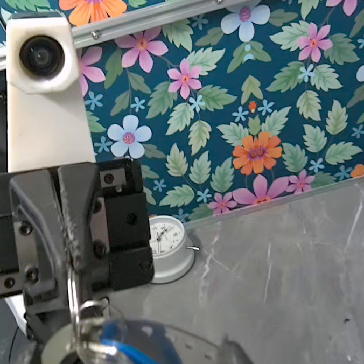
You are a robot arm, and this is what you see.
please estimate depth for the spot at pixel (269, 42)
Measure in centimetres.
68.8

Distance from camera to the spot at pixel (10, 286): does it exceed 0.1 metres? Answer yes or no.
Yes.

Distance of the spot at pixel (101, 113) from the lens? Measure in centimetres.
67.7

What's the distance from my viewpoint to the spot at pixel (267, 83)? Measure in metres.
0.726

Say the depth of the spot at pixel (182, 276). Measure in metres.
0.650

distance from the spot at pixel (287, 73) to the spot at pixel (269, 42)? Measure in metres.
0.072

